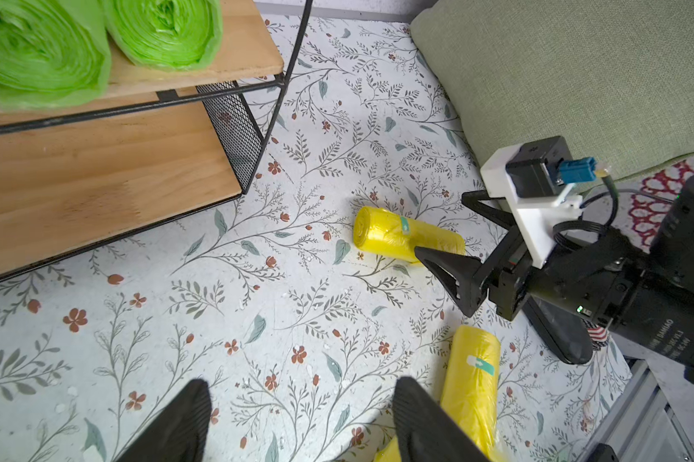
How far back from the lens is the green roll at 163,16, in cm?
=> Around 12.7cm
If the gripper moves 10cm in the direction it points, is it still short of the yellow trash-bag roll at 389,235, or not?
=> Yep
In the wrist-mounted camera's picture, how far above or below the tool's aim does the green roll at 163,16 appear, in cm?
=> 11.1cm up
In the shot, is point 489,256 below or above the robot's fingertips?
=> Above
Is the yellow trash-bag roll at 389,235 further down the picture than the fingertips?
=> Nope
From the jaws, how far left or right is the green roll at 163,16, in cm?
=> 6.5cm left
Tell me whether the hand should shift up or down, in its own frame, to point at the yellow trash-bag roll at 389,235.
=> Down
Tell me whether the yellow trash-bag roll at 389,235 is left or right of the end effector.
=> Right
